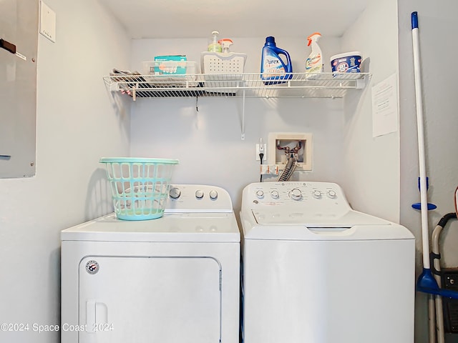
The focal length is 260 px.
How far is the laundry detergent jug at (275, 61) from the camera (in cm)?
154.2
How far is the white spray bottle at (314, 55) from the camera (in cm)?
152.2
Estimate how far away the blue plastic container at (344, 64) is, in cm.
144.4
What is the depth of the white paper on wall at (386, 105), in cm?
130.6
